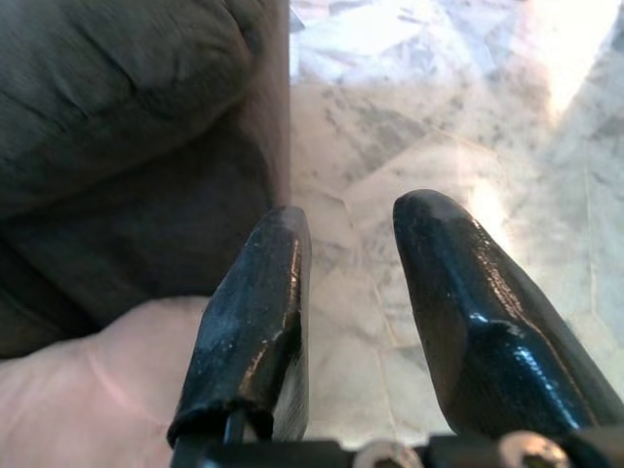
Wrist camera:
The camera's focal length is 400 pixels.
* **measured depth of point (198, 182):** 26 centimeters.
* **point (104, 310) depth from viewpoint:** 38 centimeters.
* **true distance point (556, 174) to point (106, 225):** 87 centimeters.
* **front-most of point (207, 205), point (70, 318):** Point (207, 205).
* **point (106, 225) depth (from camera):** 29 centimeters.
